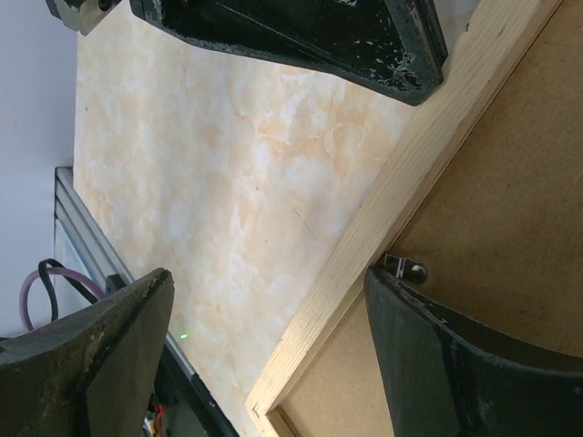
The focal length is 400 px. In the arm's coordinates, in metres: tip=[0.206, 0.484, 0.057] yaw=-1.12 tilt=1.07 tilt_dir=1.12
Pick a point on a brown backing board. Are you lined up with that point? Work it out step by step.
Brown backing board: pixel (536, 231)
Spot straight below the gripper: (330, 262)
Gap right in the image ≈ 0.078 m
Gap up in the image ≈ 0.022 m
Image right, in the arm's axes = (cos(yaw), sin(yaw)) = (cos(-1.12), sin(-1.12)) = (0.436, -0.900)
Image up, in the arm's axes = (-sin(yaw), cos(yaw)) = (0.900, 0.436)
Move = gap right * image right + gap up * image up = 0.078 * (0.436, -0.900) + 0.022 * (0.900, 0.436) = (0.054, -0.061) m
New position = tip + move = (0.206, 0.484) + (0.054, -0.061) = (0.260, 0.423) m
Length of the move = sqrt(0.054^2 + (-0.061)^2) = 0.081 m
Lined up (within 0.02 m)? 0.081 >= 0.02, so no
